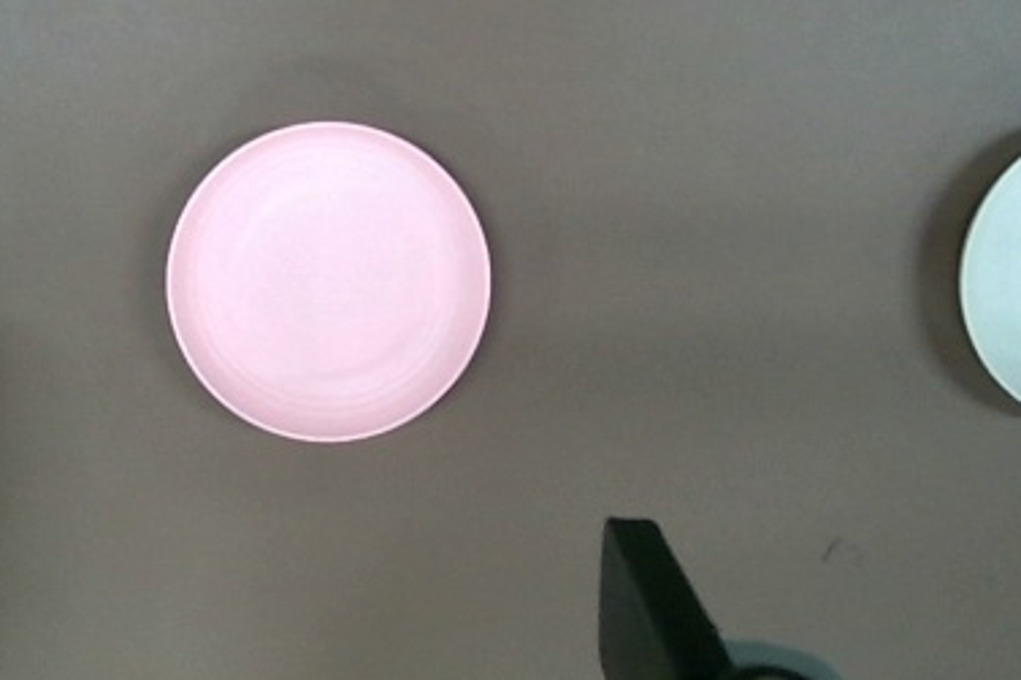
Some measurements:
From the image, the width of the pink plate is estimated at 20 cm.
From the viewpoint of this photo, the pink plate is 66 cm away.
